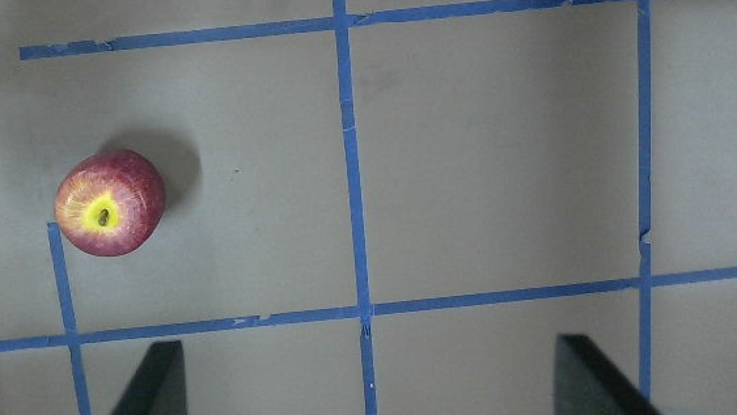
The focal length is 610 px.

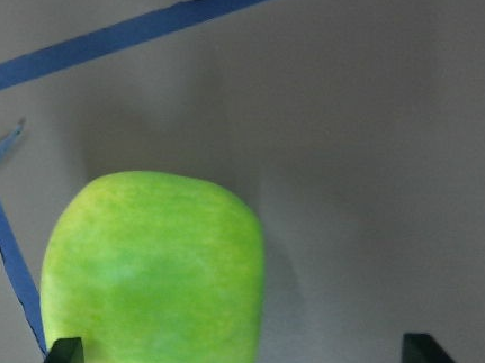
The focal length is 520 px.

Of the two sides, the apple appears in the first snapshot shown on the left.
